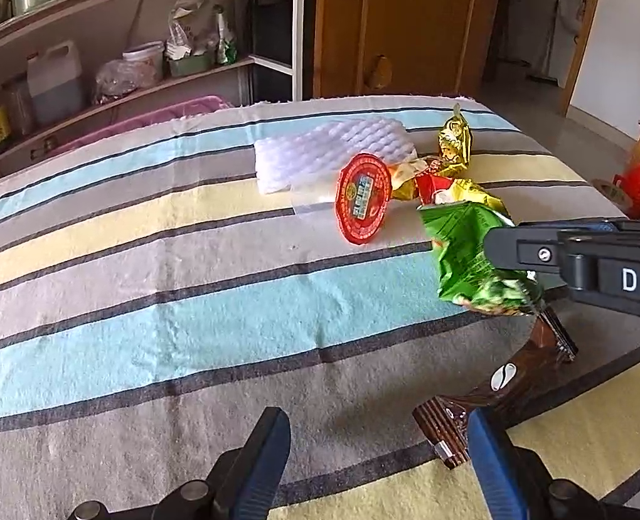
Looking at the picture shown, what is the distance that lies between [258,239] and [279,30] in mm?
1088

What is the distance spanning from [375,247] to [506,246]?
0.07 metres

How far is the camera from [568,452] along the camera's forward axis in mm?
110

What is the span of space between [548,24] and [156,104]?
3.39m

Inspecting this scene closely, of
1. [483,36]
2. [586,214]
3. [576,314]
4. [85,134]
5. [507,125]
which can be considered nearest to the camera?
[576,314]

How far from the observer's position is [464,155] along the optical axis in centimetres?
25.6

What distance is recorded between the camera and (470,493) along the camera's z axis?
0.10 meters

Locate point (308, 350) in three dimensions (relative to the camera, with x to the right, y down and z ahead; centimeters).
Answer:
(-0.5, 3.6, 15.3)

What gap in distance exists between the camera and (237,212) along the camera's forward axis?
227mm

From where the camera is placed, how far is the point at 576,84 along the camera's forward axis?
1911 millimetres

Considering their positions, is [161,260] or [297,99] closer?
[161,260]

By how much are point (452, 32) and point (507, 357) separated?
1428 millimetres

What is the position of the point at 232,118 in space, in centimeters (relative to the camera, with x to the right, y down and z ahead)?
(-8.6, -13.6, 34.7)

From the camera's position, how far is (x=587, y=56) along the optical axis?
1.74 meters

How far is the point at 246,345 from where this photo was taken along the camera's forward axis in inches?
6.14

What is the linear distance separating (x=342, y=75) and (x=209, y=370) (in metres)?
1.15

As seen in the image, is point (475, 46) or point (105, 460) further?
point (475, 46)

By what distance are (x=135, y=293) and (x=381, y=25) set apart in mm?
1181

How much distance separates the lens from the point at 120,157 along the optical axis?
307 millimetres

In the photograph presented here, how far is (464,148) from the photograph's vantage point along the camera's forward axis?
0.838 ft

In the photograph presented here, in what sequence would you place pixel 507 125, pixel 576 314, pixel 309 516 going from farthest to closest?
pixel 507 125, pixel 576 314, pixel 309 516

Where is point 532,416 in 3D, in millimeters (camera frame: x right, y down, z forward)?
(81, 59, 124)
